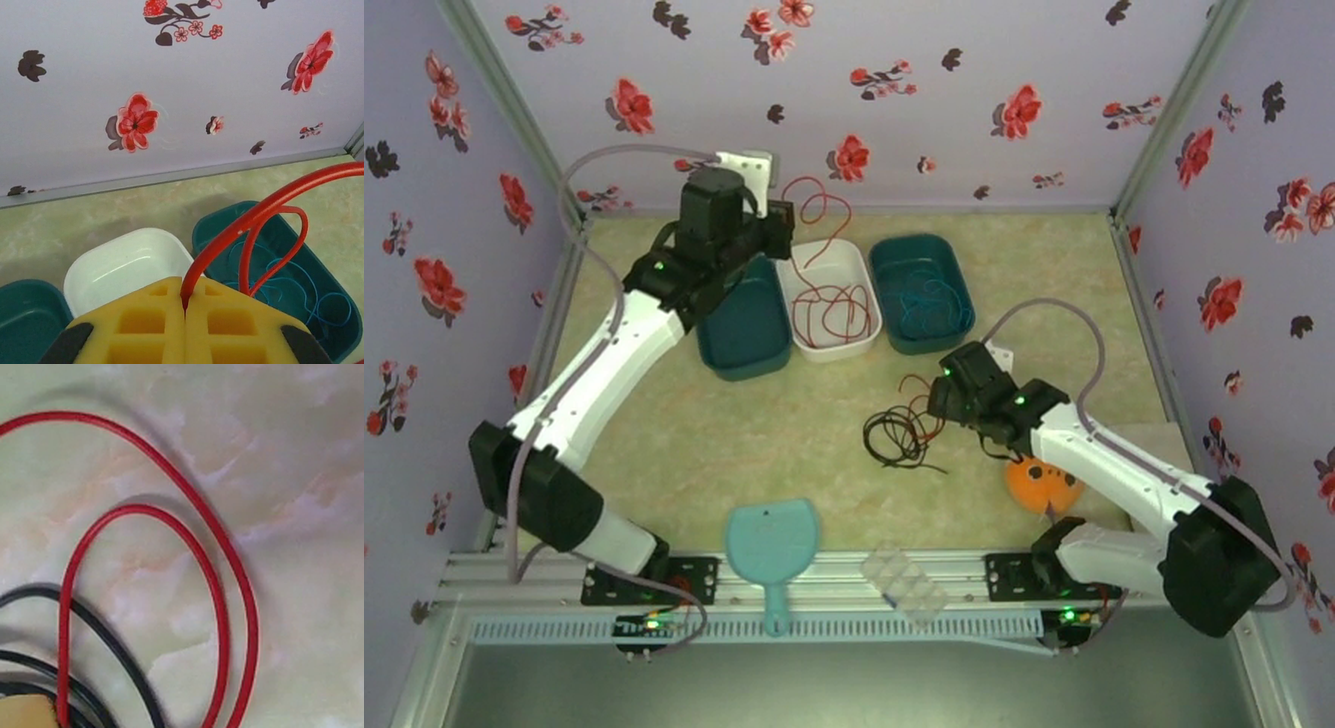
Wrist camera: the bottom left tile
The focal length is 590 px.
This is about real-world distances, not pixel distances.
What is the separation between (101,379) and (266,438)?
0.202ft

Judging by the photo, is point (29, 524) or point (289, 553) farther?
point (29, 524)

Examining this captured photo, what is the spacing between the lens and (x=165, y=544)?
19.6cm

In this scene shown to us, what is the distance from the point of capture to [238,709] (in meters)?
0.185

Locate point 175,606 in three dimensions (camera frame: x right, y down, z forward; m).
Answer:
(-0.001, 0.019, 0.194)

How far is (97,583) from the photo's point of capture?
0.667 ft

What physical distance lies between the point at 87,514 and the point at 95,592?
0.026 m

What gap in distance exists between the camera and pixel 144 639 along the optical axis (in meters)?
0.197

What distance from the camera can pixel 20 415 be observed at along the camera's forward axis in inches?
8.43

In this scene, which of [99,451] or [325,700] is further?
[99,451]

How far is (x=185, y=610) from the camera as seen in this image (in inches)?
7.60

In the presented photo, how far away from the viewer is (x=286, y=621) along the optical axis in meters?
0.182

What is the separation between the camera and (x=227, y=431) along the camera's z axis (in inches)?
7.45

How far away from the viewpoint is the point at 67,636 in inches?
8.03

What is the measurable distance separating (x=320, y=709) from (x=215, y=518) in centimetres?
6.7

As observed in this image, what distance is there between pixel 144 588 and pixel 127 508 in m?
0.027

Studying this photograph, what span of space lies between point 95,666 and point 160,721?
0.028m

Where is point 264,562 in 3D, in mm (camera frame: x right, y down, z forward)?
(26, 5, 185)

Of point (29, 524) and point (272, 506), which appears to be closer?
point (272, 506)

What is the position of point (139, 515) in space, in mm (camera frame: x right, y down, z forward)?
(-13, -10, 199)

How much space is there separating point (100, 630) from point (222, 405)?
0.083 meters
